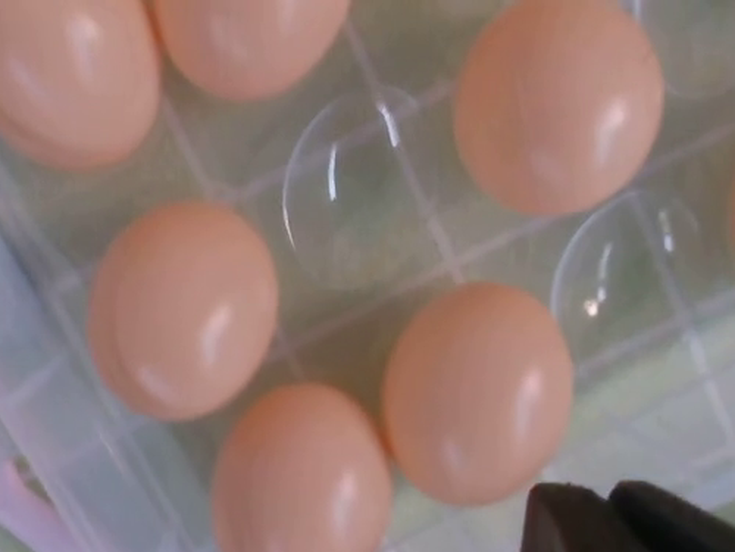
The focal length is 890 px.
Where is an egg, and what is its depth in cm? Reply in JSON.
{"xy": [478, 390], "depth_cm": 18.5}
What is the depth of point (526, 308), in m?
0.188
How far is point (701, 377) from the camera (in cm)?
21.7
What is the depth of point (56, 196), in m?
0.215
